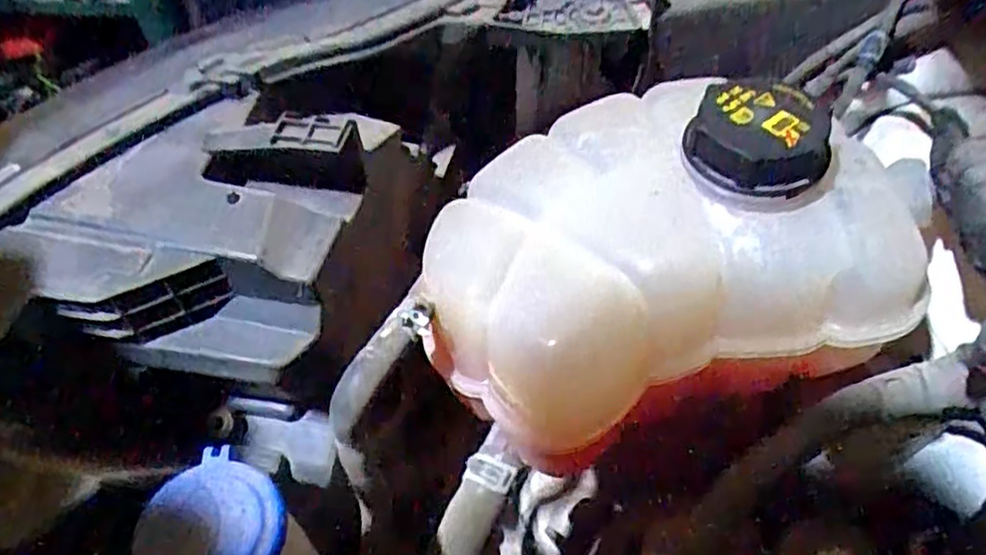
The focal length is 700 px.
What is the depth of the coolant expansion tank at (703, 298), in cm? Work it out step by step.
Opposite edges: (425, 347), (922, 161)
Physical span ≈ 26.6 cm
Apparent span = sqrt((922 - 425)^2 + (347 - 161)^2) = 531 px
Distance from the camera = focal length * physical span / apparent span = 700 * 26.6 / 531 = 35.1 cm
